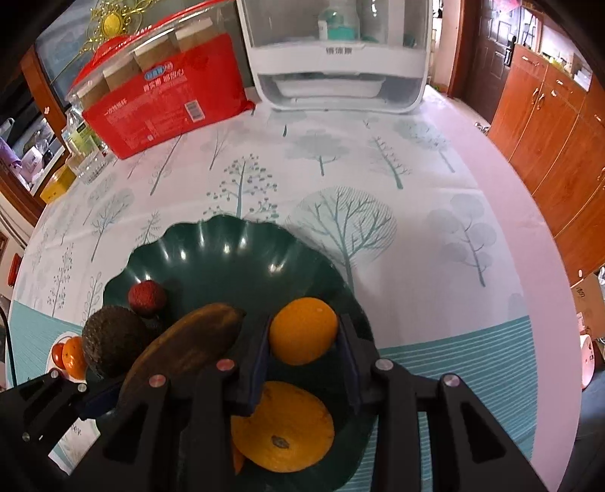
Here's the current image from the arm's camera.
object width the orange at pixel (303, 330) - 1.4in
the orange at pixel (303, 330) observed depth - 4.0in
the green plate distance from viewpoint - 6.5in
